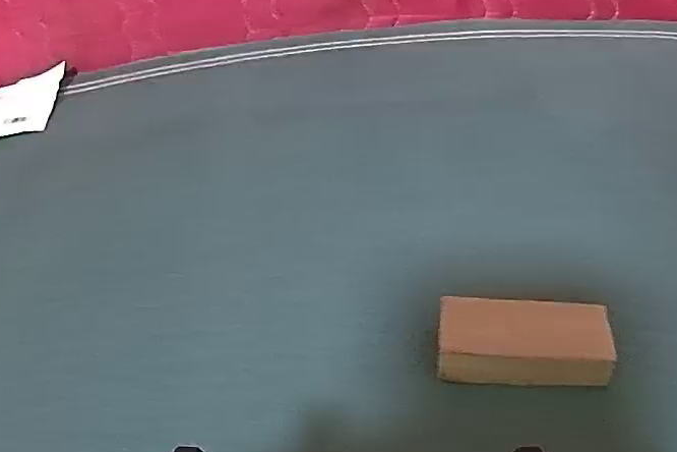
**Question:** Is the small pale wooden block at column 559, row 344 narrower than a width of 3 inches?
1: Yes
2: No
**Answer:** 1

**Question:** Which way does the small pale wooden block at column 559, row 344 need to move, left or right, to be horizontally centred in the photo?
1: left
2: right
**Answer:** 1

